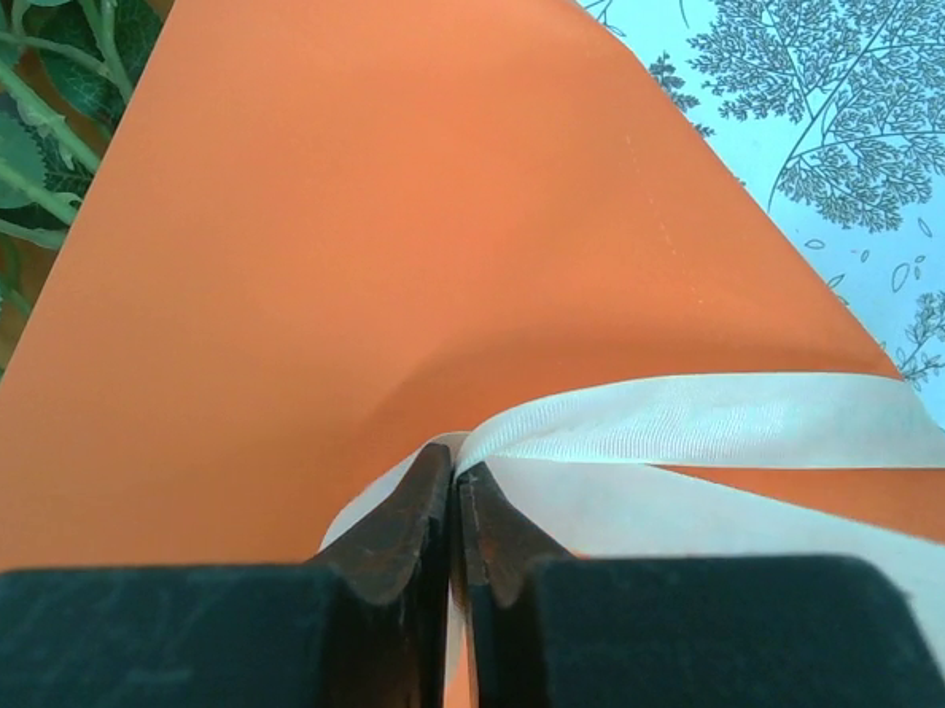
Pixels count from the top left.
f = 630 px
Question: To reach the ribbon @ 692,422, which way would the paper @ 342,239 need to slide across the image, right or left?
Answer: Right.

Question: Vertical direction only, in the image: which way is the ribbon @ 692,422 from the paper @ 342,239, up or down?
Answer: Down.

